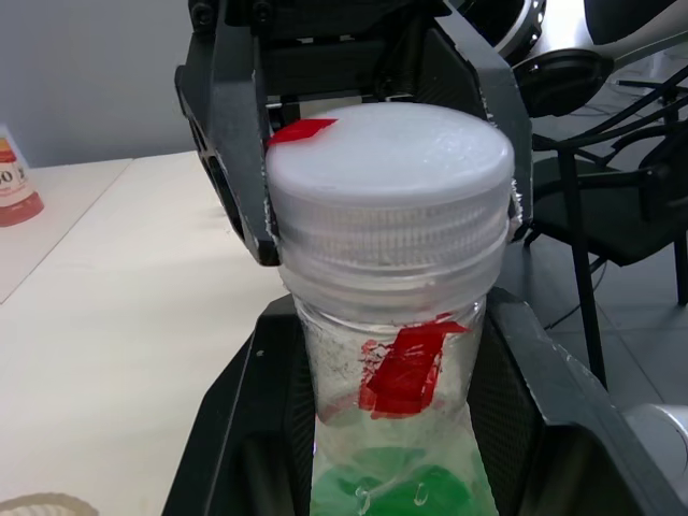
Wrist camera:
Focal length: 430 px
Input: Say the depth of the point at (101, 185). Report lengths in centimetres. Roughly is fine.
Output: 56 cm
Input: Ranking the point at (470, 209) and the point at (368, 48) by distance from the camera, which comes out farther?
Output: The point at (368, 48)
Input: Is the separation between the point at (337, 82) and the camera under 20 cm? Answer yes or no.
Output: Yes
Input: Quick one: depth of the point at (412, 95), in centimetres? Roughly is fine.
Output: 12 cm
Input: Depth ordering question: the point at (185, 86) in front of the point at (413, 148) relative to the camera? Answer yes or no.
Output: No
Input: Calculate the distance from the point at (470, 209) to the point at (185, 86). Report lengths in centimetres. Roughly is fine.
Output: 7 cm
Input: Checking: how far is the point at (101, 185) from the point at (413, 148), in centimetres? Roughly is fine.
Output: 61 cm
